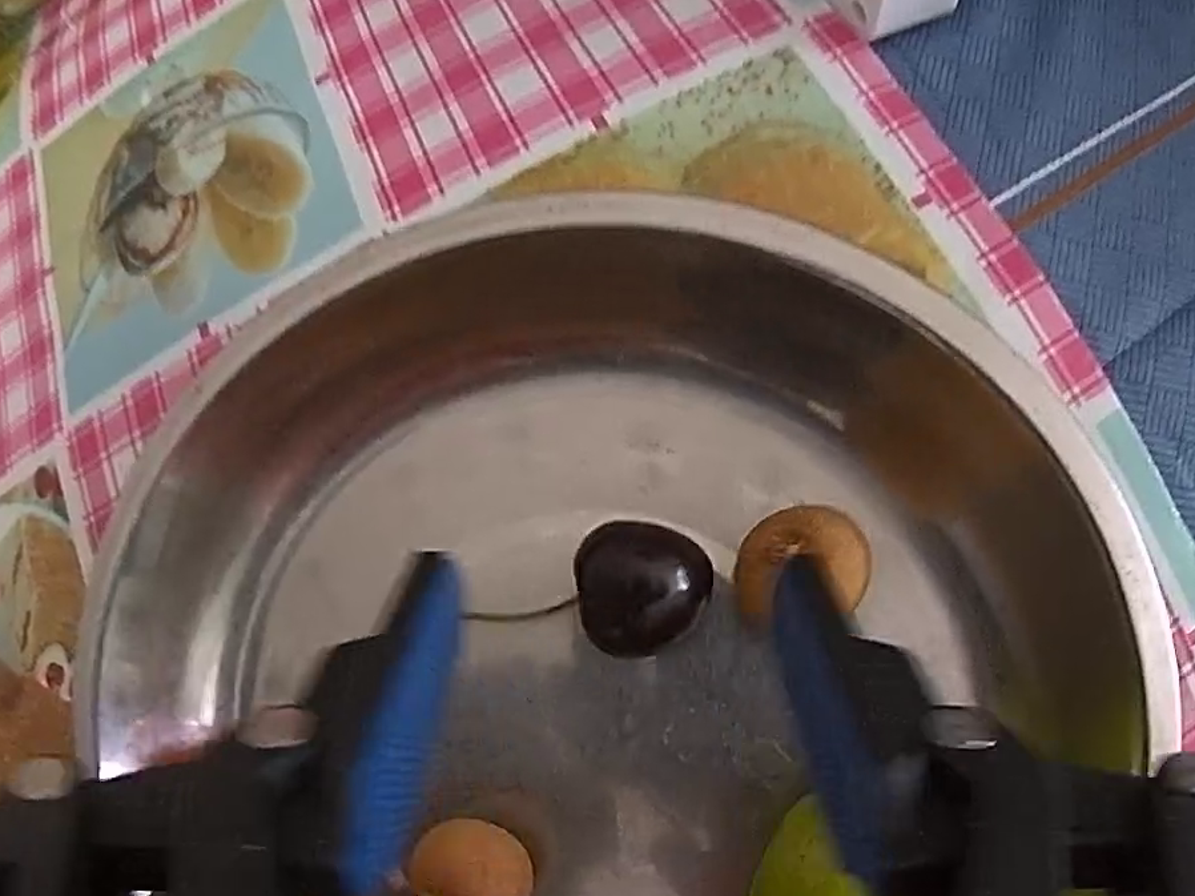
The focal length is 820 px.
Input: For moving the dark cherry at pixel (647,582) to the bowl at pixel (485,384), state the direction in the image: up or down.
(A) up (B) down
Output: A
Input: Horizontally in the image, is the brown round fruit at pixel (803,527) on the left or the right of the bowl at pixel (485,384)?
(A) right (B) left
Output: A
Input: Does the brown round fruit at pixel (803,527) need to move down or up in the image so that it reaches the bowl at pixel (485,384)?
(A) up (B) down
Output: A
Input: Is the measured width of the dark cherry above 6.2 centimeters?
(A) No (B) Yes
Output: A
